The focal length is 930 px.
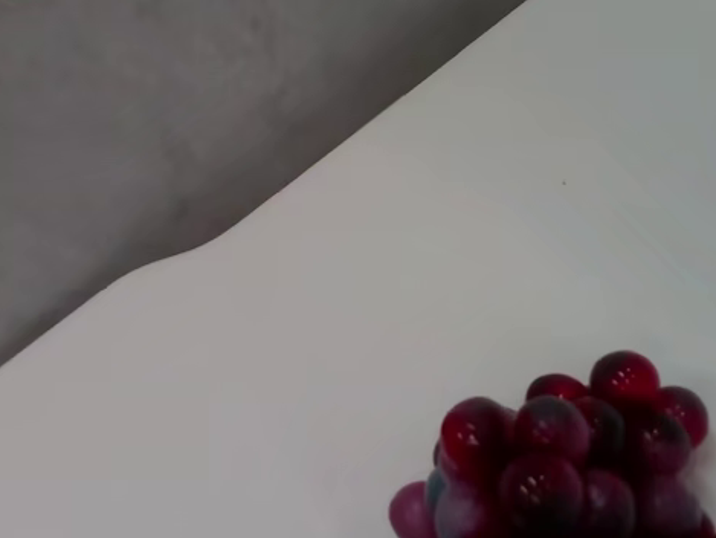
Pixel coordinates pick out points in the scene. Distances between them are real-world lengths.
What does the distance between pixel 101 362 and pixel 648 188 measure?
0.22 metres

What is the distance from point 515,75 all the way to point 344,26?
0.08 metres

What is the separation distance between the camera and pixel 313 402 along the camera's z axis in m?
0.33

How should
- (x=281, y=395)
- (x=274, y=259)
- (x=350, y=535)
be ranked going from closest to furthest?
(x=350, y=535) → (x=281, y=395) → (x=274, y=259)

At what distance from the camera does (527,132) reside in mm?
373

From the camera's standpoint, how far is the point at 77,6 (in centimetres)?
35.8

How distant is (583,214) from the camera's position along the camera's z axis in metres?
0.34

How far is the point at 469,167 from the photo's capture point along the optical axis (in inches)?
14.65

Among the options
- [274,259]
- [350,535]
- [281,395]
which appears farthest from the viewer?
[274,259]

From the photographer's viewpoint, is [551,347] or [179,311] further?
[179,311]

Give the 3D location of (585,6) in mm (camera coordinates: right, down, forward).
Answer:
(101, -117, 412)

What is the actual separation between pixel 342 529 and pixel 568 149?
16.8 centimetres

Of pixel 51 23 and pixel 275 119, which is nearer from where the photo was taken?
pixel 51 23

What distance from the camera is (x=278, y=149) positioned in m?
0.41

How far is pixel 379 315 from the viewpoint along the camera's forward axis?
0.34 meters

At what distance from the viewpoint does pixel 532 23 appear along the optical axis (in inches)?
16.43

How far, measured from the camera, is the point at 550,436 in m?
0.23

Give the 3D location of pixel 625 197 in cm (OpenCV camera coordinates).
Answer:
(9.6, -2.6, 33.2)

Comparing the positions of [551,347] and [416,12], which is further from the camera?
[416,12]

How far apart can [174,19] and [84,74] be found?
0.135 ft

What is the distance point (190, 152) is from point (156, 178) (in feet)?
0.06

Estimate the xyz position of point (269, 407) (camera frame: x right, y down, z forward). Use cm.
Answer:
(-3.1, 4.9, 33.2)

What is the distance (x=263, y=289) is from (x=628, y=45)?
18.2cm
